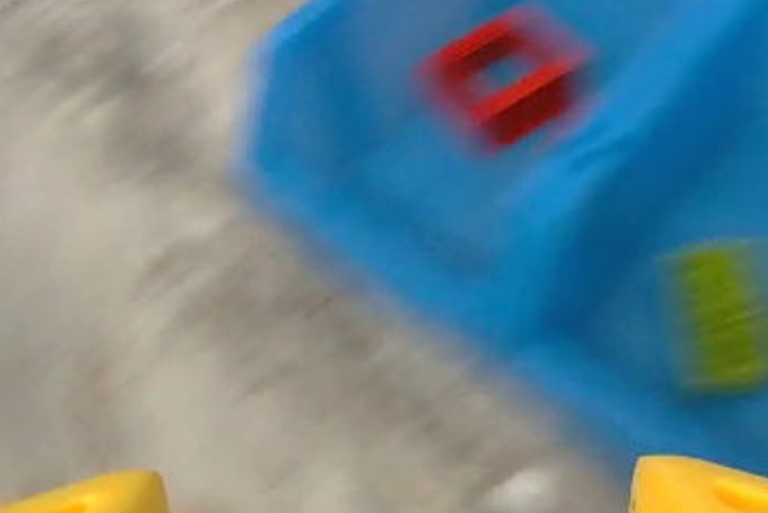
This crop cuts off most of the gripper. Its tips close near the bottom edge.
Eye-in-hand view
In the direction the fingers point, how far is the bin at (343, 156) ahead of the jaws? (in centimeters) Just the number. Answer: 34.7
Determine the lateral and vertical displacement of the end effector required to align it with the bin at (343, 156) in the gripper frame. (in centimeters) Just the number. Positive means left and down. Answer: (+2.4, +11.0)
